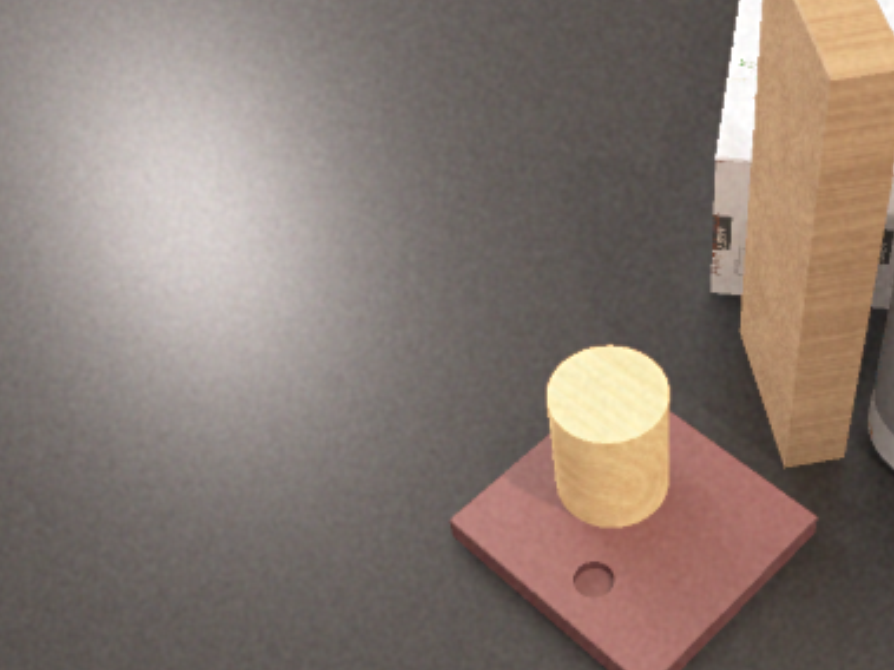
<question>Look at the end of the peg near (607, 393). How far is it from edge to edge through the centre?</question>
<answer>Approx. 4 centimetres</answer>
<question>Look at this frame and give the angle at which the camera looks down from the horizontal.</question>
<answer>Approx. 49°</answer>
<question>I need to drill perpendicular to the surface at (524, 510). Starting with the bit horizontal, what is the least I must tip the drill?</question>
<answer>Approx. 90°</answer>
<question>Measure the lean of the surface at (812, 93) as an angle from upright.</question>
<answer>Approx. 0°</answer>
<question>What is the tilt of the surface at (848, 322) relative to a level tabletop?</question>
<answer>Approx. 90°</answer>
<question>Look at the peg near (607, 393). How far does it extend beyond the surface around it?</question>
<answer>Approx. 5 centimetres</answer>
